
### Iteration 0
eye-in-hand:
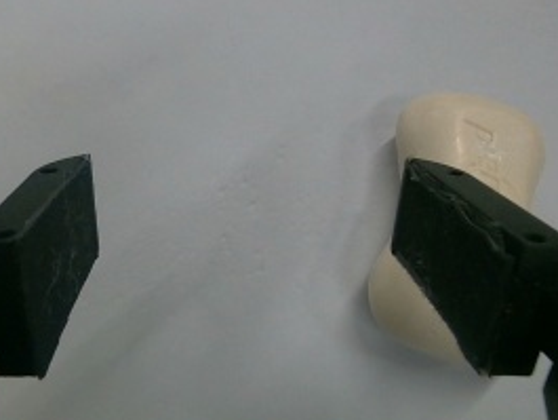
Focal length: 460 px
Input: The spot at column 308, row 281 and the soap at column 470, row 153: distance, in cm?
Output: 6.9 cm
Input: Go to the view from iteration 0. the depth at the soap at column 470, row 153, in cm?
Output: 15.8 cm

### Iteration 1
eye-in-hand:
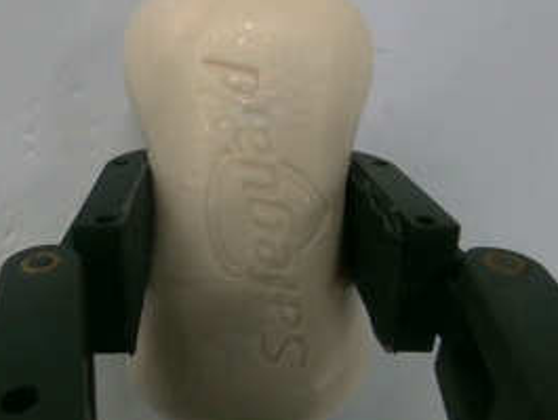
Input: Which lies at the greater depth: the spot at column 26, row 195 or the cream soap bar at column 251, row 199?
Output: the spot at column 26, row 195

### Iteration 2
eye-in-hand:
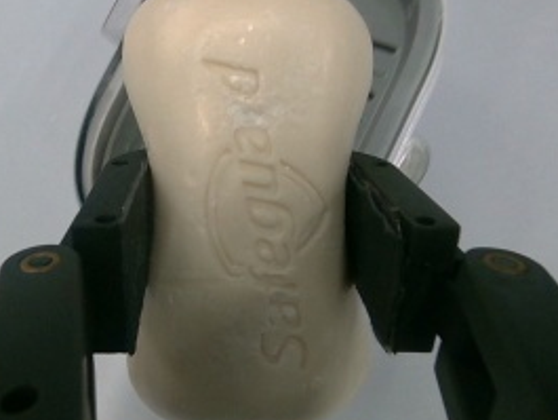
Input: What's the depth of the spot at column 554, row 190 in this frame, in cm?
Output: 20.1 cm
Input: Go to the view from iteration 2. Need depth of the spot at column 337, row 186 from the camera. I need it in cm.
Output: 9.6 cm
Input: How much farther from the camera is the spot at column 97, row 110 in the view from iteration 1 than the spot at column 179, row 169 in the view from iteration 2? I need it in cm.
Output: 2.5 cm
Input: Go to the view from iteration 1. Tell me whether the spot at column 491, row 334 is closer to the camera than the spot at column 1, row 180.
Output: yes
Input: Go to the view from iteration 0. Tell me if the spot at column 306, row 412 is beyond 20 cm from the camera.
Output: no
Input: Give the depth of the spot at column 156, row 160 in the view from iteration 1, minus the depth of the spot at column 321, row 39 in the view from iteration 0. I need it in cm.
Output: -11.2 cm
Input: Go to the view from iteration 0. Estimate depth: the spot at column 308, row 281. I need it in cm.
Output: 16.6 cm
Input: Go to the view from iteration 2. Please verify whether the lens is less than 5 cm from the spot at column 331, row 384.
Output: no
